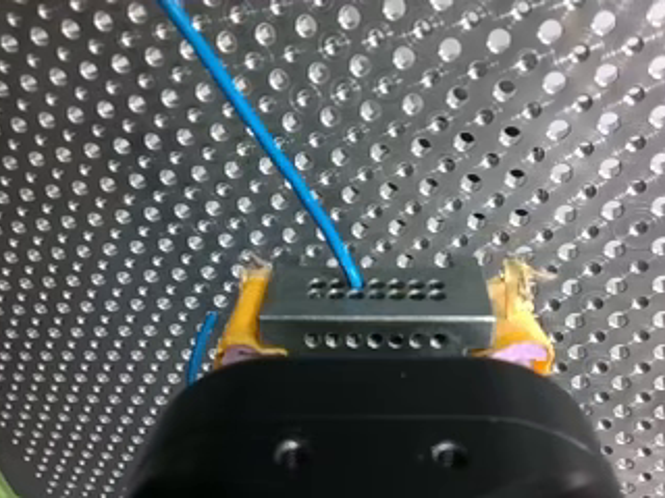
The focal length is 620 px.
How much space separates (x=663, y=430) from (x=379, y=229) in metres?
0.188

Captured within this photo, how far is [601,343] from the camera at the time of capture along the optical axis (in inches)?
12.18

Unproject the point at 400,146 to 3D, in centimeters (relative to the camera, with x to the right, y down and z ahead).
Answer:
(3.2, -4.8, 29.0)

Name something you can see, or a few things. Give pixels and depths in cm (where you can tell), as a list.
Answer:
- grey metal connector (373, 301): 11.8 cm
- blue cable (256, 133)

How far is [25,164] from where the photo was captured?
37.1 centimetres

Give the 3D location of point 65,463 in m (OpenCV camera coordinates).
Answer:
(-0.220, 0.178, 0.532)

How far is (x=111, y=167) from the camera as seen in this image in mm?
354

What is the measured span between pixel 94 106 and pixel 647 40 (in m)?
0.265

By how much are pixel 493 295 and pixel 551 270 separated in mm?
190

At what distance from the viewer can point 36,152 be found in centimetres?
36.4

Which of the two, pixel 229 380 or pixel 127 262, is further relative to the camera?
pixel 127 262

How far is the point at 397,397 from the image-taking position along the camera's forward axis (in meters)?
0.078

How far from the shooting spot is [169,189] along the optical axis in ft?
1.146

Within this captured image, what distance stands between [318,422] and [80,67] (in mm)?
301

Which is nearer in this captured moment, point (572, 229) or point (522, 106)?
point (522, 106)

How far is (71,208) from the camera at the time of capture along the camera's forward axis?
0.378 metres

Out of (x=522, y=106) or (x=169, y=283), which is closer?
(x=522, y=106)

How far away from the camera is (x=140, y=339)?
42.4cm
